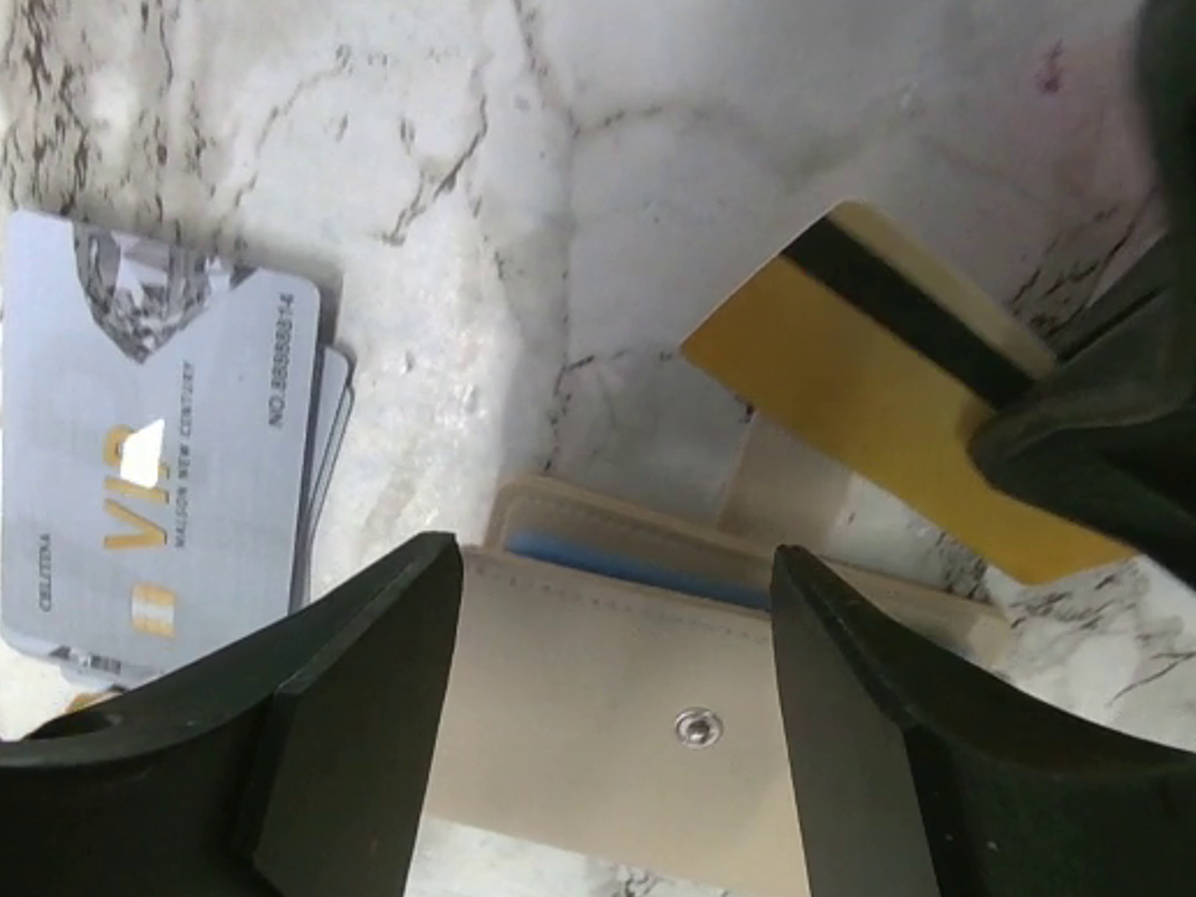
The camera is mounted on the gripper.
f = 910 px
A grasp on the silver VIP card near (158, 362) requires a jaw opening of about 5.7 centimetres.
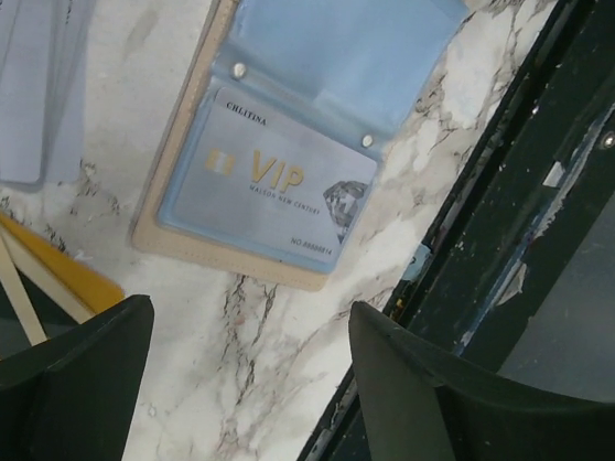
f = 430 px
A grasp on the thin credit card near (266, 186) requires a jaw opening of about 5.8 centimetres.
